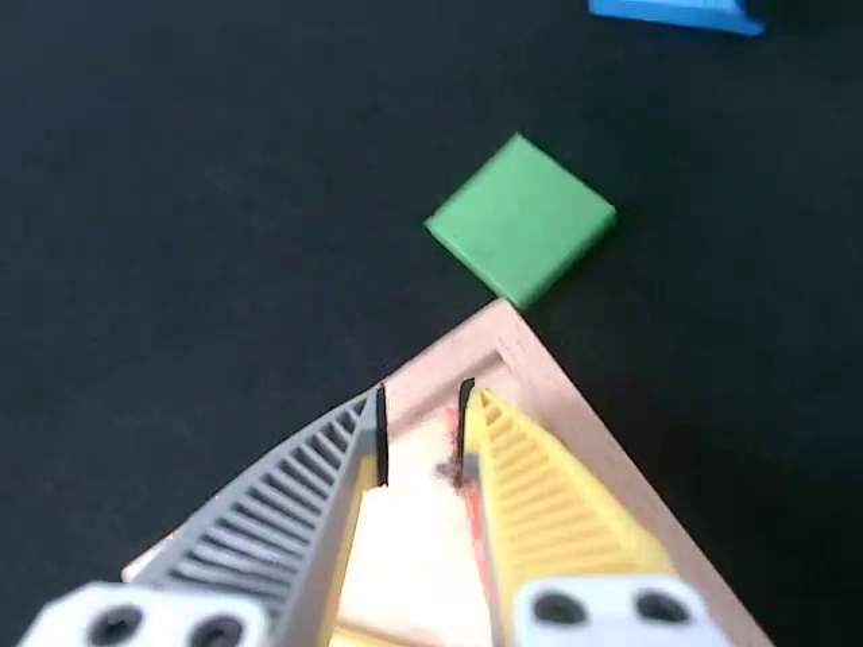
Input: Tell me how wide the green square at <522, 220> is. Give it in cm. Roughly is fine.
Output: Just about 4 centimetres.
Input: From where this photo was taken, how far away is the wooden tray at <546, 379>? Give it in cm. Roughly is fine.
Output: It's roughly 15 centimetres from the lens.
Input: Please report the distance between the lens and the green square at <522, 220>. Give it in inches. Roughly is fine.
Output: Depth: 6 inches.
